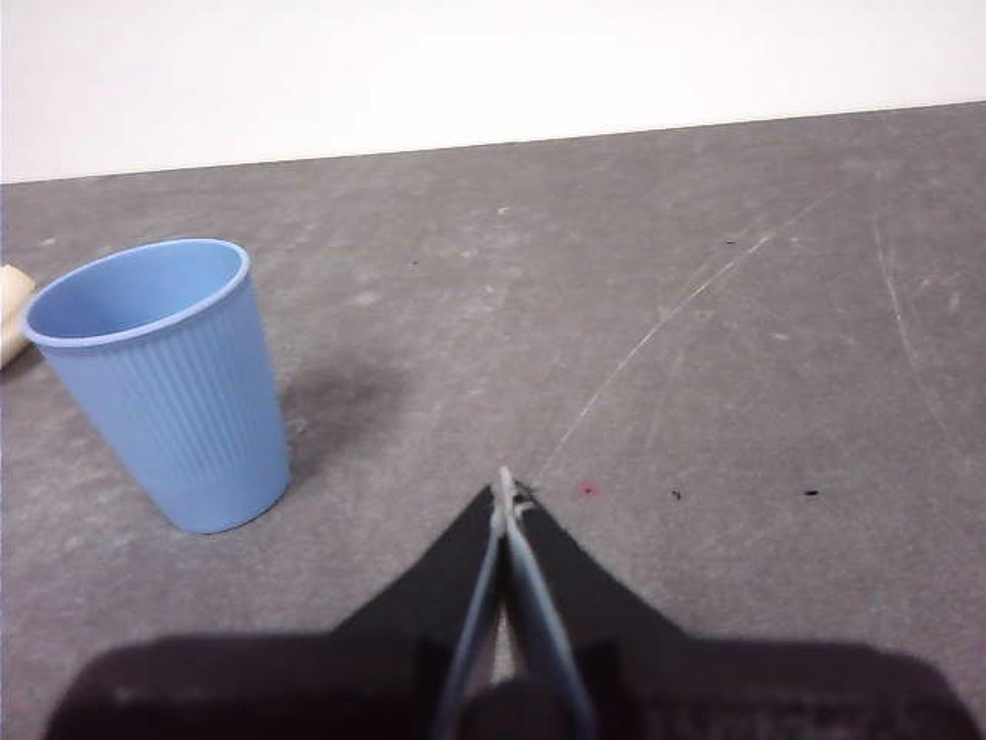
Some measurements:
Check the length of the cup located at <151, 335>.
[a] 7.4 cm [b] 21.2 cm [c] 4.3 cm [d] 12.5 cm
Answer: [d]
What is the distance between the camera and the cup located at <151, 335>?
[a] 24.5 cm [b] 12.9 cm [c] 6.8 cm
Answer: [a]
